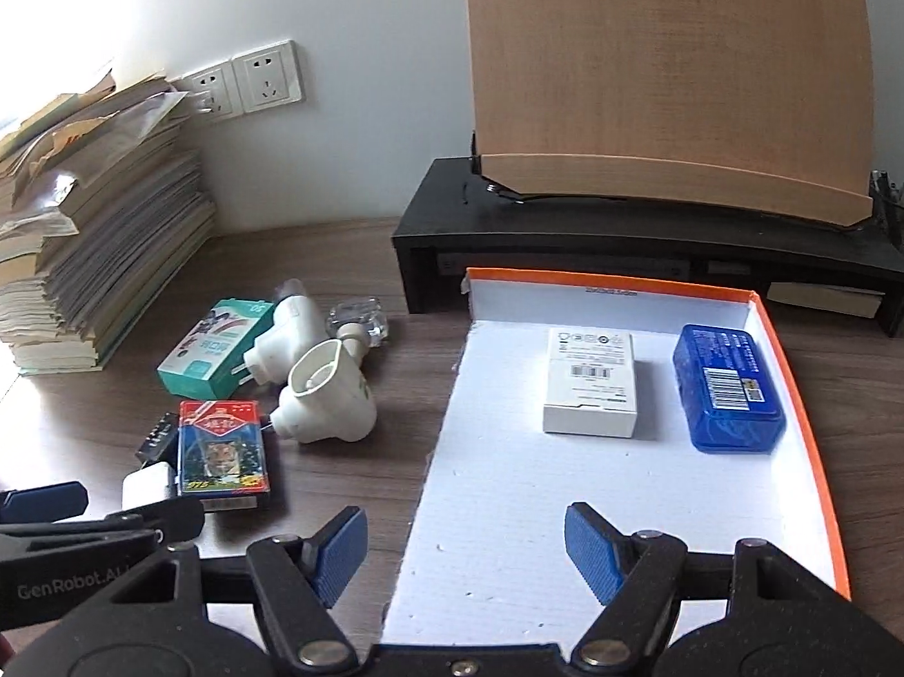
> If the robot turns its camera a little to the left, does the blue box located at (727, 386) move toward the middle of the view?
no
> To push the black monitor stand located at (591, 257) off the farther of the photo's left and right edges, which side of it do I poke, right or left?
right
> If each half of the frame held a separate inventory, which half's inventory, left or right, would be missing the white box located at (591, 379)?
left
